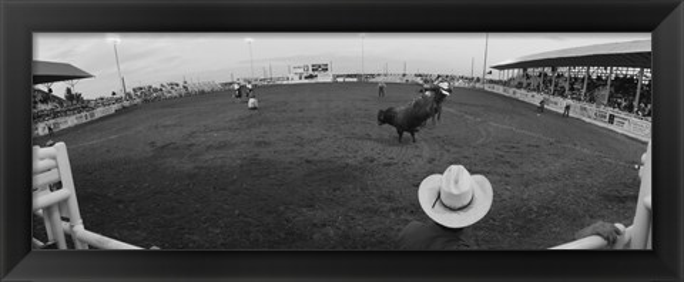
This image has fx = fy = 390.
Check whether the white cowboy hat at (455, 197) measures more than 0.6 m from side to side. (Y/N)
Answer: N
